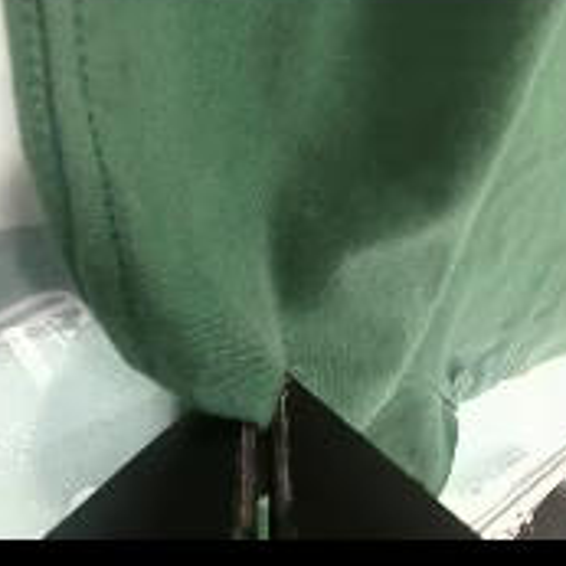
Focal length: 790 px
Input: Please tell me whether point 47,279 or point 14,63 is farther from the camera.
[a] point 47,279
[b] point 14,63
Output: [a]
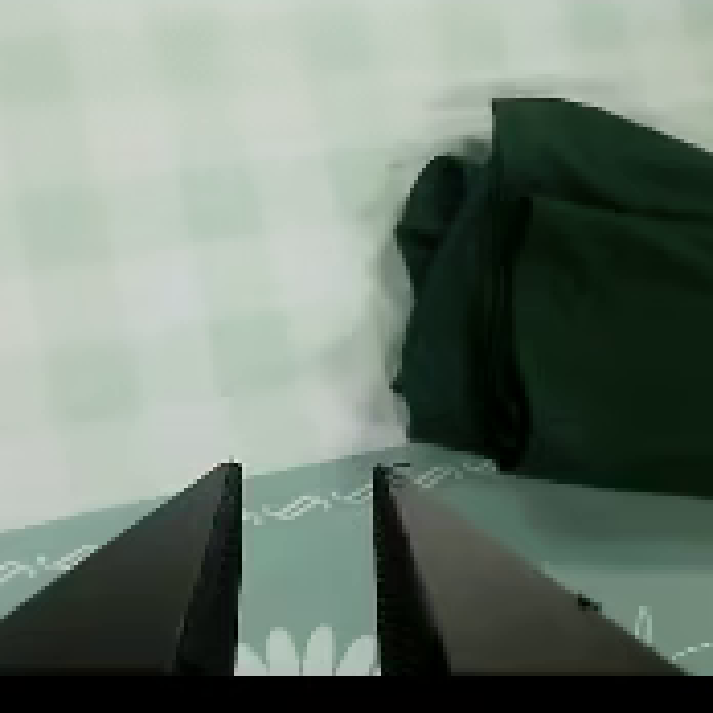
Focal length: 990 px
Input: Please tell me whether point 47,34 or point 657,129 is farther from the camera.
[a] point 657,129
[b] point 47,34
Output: [a]
